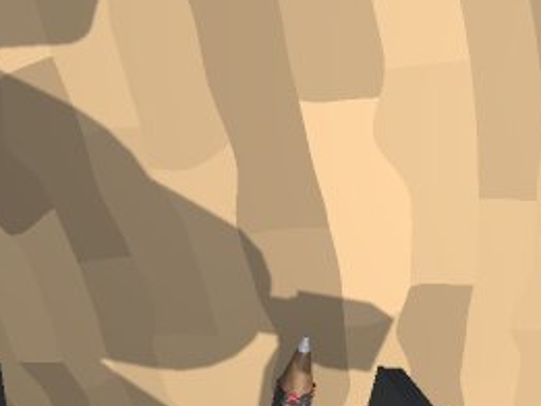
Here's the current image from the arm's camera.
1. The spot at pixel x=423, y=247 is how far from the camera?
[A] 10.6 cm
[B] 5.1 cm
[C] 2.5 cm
[A] 10.6 cm
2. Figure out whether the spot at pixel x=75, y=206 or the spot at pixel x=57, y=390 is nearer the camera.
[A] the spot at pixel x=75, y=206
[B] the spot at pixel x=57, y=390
[A] the spot at pixel x=75, y=206
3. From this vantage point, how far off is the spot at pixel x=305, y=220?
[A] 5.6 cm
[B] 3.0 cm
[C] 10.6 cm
[C] 10.6 cm
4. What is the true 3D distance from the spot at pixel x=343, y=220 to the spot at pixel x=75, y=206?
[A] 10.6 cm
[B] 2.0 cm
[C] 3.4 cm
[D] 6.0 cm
[D] 6.0 cm
